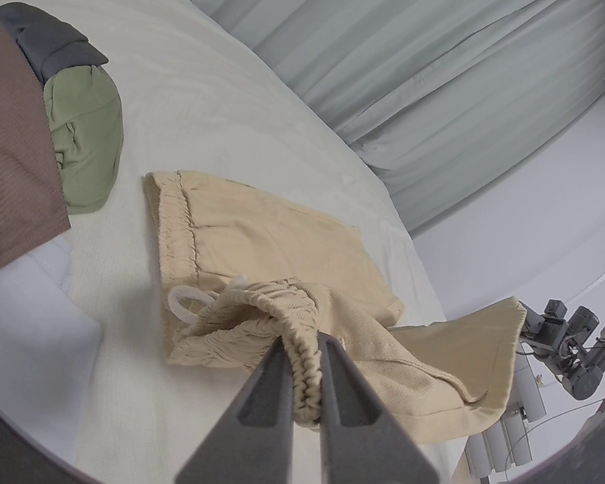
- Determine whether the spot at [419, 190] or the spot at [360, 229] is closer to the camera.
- Comparing the spot at [419, 190] with the spot at [360, 229], the nearer to the camera is the spot at [360, 229].
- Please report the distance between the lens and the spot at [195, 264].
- From the lens, the spot at [195, 264] is about 178 millimeters away.
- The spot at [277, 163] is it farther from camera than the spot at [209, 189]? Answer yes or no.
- yes
